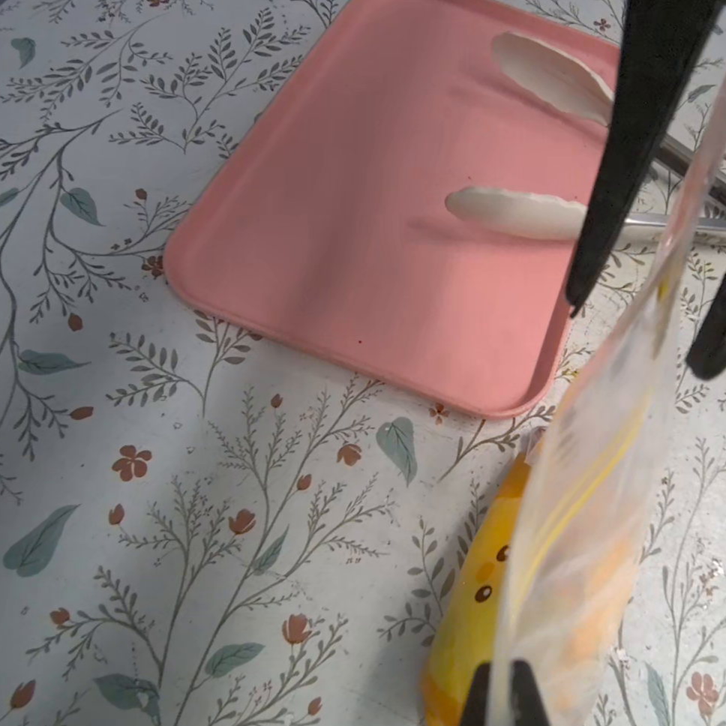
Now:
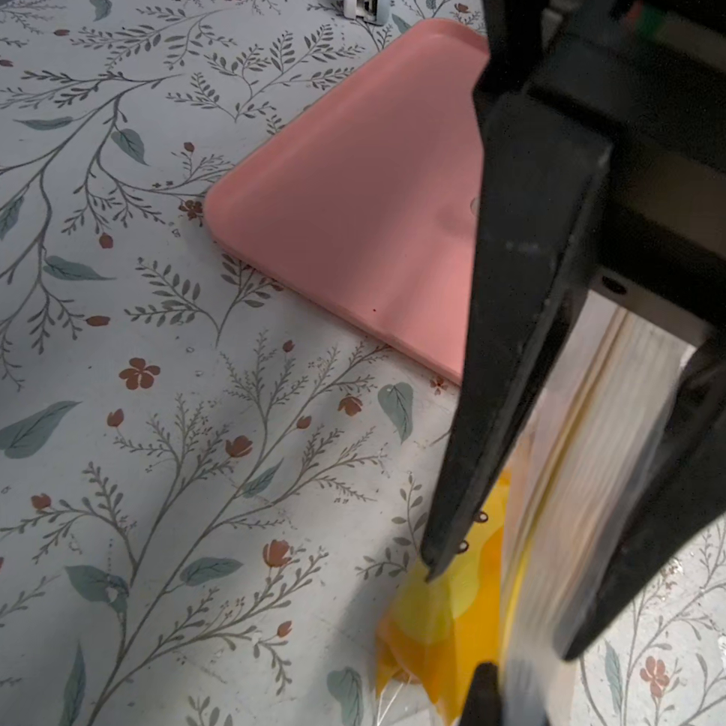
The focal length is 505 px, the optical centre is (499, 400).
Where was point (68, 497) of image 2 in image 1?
[85, 607]
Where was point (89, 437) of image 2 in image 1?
[94, 540]
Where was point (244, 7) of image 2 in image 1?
[173, 10]
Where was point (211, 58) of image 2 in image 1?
[148, 81]
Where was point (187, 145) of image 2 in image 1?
[139, 193]
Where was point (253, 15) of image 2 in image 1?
[184, 17]
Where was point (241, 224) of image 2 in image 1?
[207, 273]
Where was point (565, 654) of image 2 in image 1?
moved
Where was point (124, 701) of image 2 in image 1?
out of view
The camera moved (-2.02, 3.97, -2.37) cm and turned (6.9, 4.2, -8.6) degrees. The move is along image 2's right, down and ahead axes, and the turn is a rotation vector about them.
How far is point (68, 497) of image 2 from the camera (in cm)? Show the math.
In image 1: (85, 607)
Lens distortion: small, but non-square pixels can throw off triangulation
Estimated depth: about 21.4 cm
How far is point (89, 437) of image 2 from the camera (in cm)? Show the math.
In image 1: (94, 540)
Lens distortion: small, but non-square pixels can throw off triangulation
Estimated depth: about 22.7 cm
